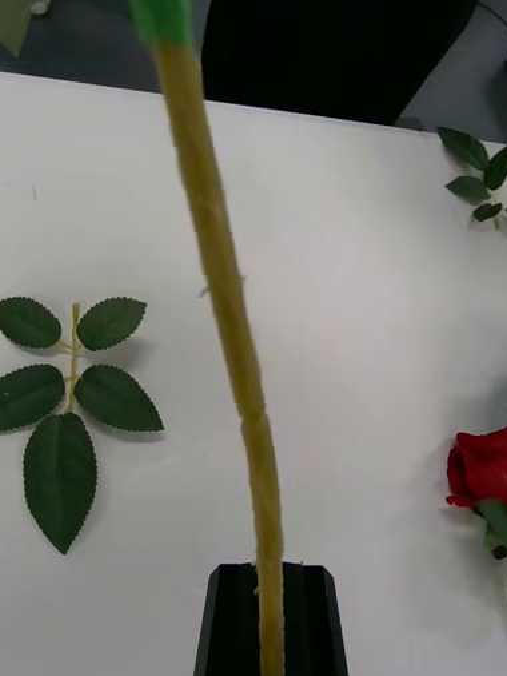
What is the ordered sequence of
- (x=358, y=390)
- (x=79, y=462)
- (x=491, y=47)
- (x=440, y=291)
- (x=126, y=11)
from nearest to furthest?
(x=79, y=462) → (x=358, y=390) → (x=440, y=291) → (x=126, y=11) → (x=491, y=47)

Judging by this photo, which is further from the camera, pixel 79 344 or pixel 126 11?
pixel 126 11

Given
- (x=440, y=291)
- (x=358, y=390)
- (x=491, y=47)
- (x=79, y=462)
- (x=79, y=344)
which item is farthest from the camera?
(x=491, y=47)

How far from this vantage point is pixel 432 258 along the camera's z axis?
1.645 feet

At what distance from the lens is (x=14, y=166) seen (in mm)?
370

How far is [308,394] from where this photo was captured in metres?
0.40

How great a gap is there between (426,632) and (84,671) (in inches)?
8.84

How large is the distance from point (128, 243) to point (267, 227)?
0.12 m

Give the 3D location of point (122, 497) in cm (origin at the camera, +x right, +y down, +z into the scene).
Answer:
(-7.9, 9.6, 32.0)

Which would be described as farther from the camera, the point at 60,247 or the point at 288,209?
the point at 288,209

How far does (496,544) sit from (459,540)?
0.03 metres

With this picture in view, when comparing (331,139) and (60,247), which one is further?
(331,139)

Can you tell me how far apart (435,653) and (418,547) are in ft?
0.22

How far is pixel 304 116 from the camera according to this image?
506mm

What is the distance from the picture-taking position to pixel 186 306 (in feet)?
1.25

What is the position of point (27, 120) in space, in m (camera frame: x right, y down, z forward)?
(-0.168, -0.161, 0.386)

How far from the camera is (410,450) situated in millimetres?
411

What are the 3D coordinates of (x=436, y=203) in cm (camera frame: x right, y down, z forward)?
(19.2, -14.1, 53.5)

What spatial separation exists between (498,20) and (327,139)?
2607mm

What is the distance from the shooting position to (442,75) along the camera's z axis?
206.0cm

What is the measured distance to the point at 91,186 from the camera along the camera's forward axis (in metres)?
0.39

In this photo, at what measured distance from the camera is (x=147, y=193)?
404 mm

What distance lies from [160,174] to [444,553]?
36.5 centimetres
